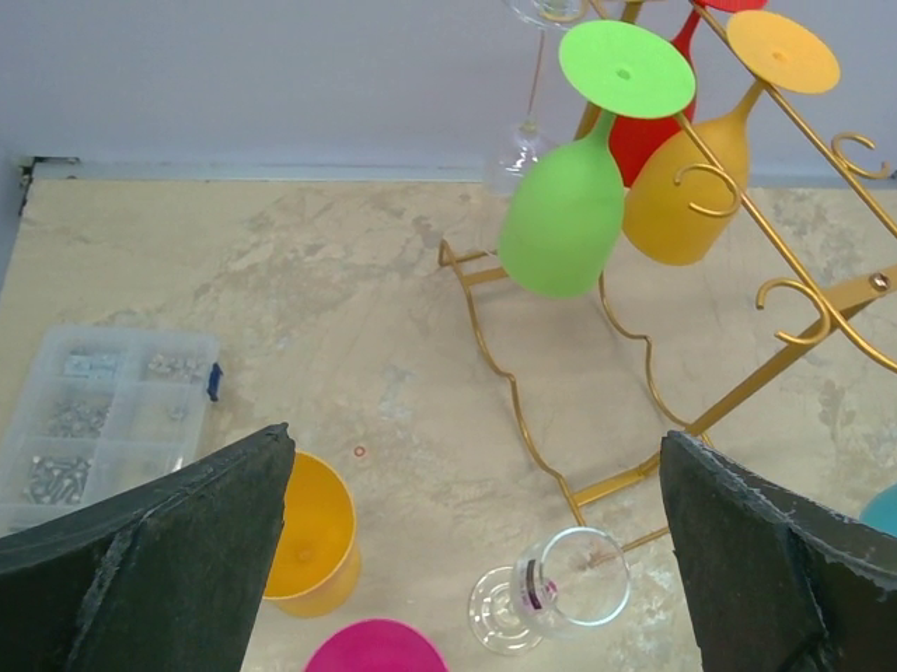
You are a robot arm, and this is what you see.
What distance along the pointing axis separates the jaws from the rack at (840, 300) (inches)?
The rack at (840, 300) is 4.5 inches ahead.

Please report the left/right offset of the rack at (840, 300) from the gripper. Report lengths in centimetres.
Should be 15.9 centimetres right.

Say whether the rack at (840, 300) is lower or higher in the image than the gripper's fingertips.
In the image, the rack at (840, 300) appears higher than the gripper's fingertips.

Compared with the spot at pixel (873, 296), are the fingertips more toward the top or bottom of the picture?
The fingertips are nearer the bottom of the picture than the spot at pixel (873, 296).

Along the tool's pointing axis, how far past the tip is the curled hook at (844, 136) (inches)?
About 8.9 inches, forward only.

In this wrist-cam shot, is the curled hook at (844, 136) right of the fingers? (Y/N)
Y.

